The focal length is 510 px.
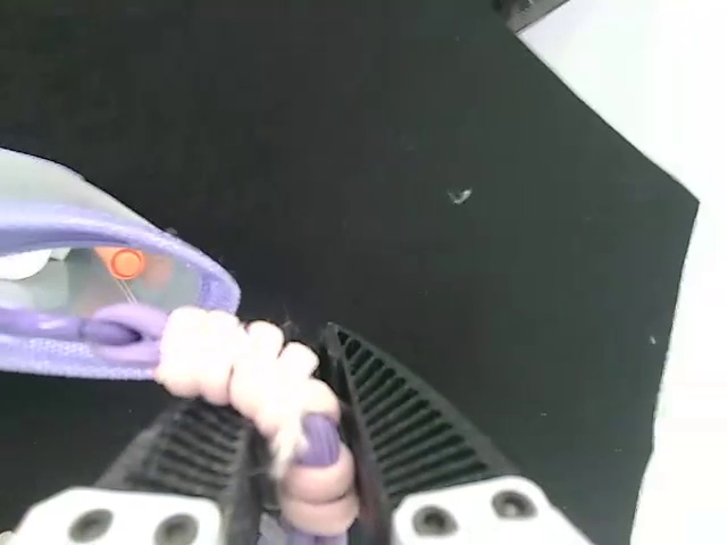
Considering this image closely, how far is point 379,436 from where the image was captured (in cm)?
9.6

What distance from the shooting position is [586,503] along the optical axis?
43.8cm

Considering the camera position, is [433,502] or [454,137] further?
[454,137]

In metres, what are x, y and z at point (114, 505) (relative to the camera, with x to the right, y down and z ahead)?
(-0.034, 0.034, 0.073)

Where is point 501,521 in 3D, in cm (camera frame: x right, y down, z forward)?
(2.1, 3.7, 7.6)

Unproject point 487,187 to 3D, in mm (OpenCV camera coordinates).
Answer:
(108, -66, 425)

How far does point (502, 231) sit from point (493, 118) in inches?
3.79

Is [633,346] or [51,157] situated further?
[633,346]

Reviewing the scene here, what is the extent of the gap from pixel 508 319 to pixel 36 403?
32.7 cm

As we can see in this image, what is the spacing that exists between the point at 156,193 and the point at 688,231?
525 mm

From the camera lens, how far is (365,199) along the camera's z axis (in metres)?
0.371

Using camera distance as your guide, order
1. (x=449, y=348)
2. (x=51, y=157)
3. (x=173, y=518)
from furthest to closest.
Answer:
(x=449, y=348) > (x=51, y=157) > (x=173, y=518)

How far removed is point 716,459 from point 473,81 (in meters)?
0.450

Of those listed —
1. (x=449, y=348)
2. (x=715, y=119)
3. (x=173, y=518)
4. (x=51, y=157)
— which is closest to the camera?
(x=173, y=518)

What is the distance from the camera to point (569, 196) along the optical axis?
467 mm

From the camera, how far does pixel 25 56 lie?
0.938 feet

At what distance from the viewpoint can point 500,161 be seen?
434 mm

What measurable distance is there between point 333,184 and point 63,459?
22.9cm

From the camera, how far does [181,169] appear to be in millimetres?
317

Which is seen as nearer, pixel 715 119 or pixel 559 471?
pixel 559 471

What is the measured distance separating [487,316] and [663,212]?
257 mm

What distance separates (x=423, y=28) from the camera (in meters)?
0.413

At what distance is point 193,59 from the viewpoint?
0.326 metres
